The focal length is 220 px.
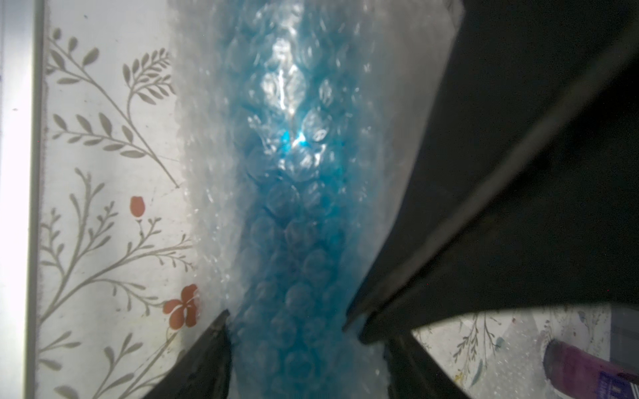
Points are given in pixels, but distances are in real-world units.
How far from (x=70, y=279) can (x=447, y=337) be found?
25.3 cm

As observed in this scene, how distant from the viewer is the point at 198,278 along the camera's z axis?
0.108m

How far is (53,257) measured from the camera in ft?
0.281

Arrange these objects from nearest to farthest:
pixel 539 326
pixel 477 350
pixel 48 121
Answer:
pixel 48 121 < pixel 477 350 < pixel 539 326

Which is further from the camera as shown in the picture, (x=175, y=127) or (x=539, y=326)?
(x=539, y=326)

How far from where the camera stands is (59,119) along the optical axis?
0.086 metres

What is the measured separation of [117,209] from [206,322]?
6.3cm

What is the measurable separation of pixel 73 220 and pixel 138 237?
22 mm

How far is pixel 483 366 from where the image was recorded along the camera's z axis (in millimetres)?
220

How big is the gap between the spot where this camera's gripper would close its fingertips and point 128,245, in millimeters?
84

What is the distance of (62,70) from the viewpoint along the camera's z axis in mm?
86

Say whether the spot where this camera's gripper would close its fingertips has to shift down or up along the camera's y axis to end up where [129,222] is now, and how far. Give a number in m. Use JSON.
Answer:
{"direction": "up", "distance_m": 0.040}

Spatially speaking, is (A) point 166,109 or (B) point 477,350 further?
(B) point 477,350

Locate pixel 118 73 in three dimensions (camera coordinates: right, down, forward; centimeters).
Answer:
(-8.0, -4.8, 9.3)

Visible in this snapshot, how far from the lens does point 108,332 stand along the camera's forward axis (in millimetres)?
93

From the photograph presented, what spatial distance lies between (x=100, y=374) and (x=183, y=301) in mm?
38

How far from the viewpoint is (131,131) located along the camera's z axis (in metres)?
0.096

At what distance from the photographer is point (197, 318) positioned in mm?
108

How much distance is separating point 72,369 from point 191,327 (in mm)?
43

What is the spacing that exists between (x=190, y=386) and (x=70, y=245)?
0.236 ft

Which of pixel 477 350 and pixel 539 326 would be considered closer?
pixel 477 350

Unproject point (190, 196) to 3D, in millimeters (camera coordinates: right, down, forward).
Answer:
(-56, 0, 106)

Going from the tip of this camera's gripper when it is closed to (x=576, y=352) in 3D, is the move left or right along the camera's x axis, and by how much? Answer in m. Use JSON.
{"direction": "right", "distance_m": 0.322}

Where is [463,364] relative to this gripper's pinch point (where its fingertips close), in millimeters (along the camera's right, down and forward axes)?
(140, 94, 110)

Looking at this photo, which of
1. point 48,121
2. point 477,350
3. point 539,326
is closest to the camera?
point 48,121

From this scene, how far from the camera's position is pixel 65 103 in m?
0.086

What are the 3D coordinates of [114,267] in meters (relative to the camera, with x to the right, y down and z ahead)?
(-0.082, 0.028, 0.094)
